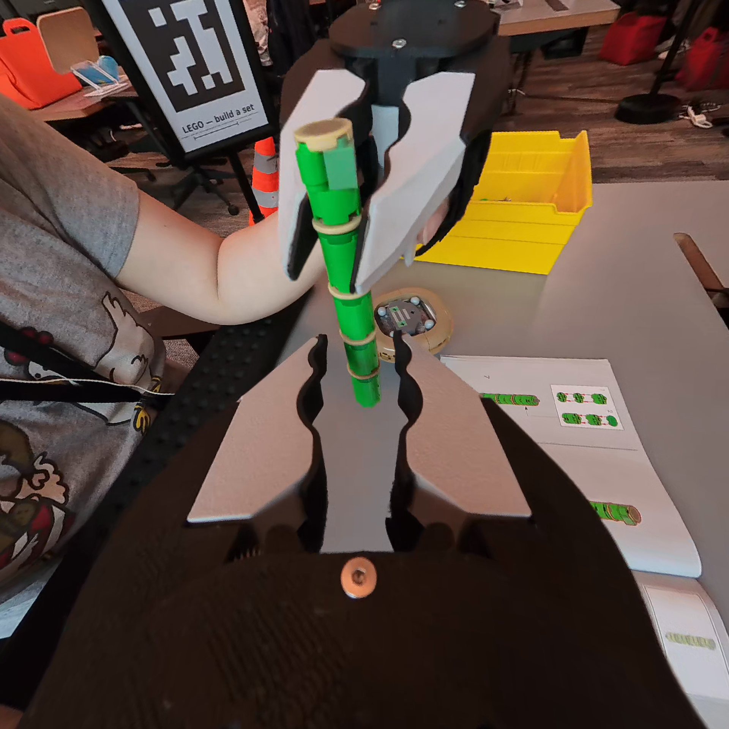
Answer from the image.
Check which of the surface at (x=420, y=48) and the surface at (x=437, y=448) is farther from the camera. The surface at (x=420, y=48)
What depth does the camera see the surface at (x=218, y=204) at? Roughly 229.8 centimeters
Based on this photo, what's the distance between the surface at (x=598, y=325) and the surface at (x=393, y=155)? Roughly 37.1 centimeters
Distance from the surface at (x=285, y=309) to the surface at (x=437, y=448)? Roughly 37.4 centimeters
What is the distance between the camera and the surface at (x=285, y=309)? Roughly 41.7 centimeters
